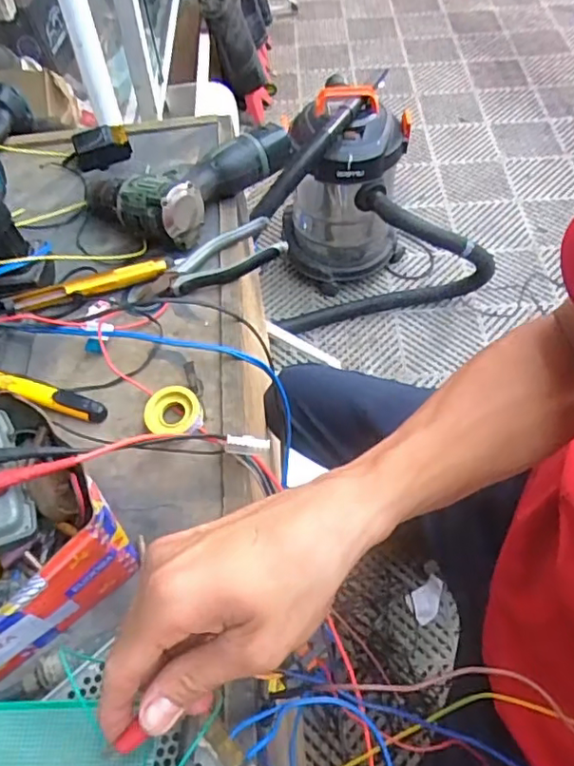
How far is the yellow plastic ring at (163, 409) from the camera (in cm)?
50.4
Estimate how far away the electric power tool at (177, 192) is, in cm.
66.4
